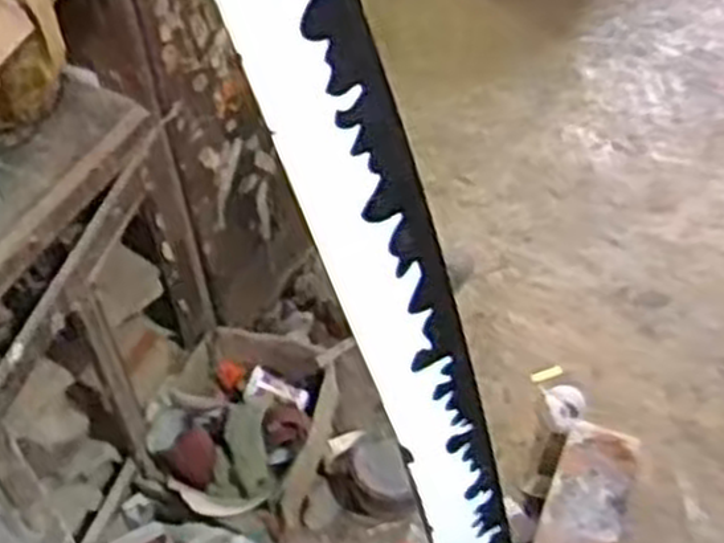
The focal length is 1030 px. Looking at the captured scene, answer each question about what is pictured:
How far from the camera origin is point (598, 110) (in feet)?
7.842

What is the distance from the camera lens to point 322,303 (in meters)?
1.964

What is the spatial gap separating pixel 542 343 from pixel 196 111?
2.961 ft

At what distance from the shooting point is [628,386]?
192.8 centimetres

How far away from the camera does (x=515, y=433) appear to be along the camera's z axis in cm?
185.6

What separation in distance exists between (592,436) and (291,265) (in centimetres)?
61.6

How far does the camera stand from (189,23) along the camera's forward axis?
1.402 meters

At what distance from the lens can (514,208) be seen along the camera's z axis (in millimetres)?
2283

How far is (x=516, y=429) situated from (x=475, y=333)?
0.980 feet

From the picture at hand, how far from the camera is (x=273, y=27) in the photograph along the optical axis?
20.5 centimetres

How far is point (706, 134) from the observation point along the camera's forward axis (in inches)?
93.62

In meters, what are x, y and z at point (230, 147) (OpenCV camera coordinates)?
(-0.201, -0.189, 1.591)

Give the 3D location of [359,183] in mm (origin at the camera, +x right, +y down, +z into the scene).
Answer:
(-1, -20, 235)

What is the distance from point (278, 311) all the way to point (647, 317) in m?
0.715

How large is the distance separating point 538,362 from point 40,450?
992mm

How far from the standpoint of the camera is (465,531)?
328 millimetres

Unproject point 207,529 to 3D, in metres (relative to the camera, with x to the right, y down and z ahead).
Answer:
(-0.237, 0.394, 1.548)

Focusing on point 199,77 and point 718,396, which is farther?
point 718,396

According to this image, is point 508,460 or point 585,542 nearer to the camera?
point 585,542

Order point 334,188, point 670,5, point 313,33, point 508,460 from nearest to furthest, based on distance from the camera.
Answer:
point 313,33 → point 334,188 → point 508,460 → point 670,5

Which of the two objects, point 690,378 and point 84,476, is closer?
point 84,476

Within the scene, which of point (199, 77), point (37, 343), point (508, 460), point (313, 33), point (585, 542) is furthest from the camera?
point (508, 460)

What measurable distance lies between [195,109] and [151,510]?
2.059ft
